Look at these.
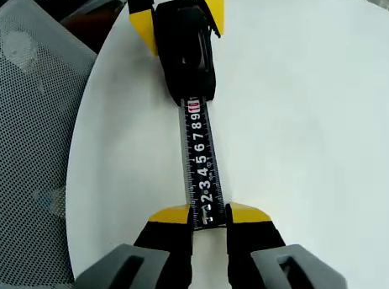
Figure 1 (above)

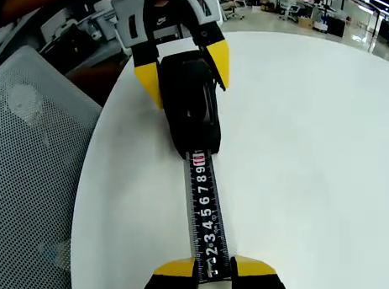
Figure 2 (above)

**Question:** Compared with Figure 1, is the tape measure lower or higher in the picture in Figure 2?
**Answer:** Lower

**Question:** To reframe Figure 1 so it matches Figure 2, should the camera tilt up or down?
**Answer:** Up

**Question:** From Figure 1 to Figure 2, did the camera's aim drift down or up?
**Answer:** Up

